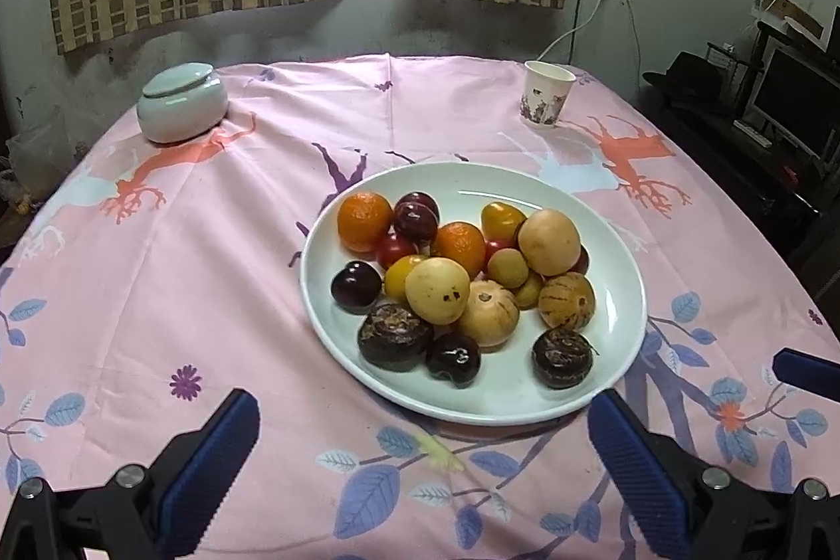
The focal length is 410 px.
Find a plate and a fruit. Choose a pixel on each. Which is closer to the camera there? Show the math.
Plate: at (615, 338), depth ≈ 26.9 cm
Fruit: at (462, 278), depth ≈ 24.0 cm
Comparison: 24.0 < 26.9
Answer: fruit
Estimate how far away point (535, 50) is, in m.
1.12
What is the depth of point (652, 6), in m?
1.01
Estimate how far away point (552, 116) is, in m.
0.51
